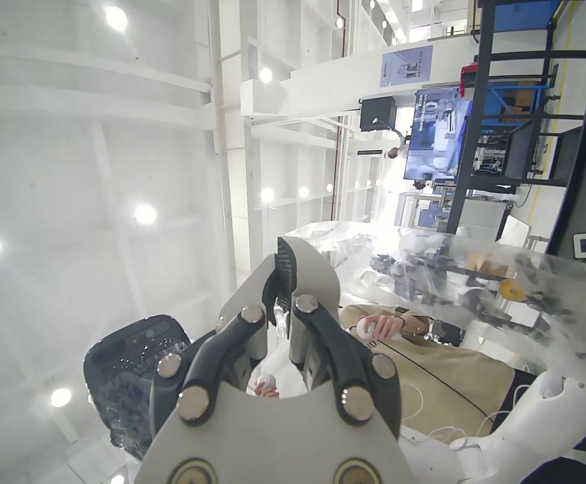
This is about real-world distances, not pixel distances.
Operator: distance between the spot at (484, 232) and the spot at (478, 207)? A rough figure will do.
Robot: 35 centimetres
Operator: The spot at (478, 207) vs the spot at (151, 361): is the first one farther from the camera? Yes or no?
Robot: yes
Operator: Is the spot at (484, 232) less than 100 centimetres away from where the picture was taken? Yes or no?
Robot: no
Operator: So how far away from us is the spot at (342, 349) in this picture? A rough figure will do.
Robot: 8 centimetres
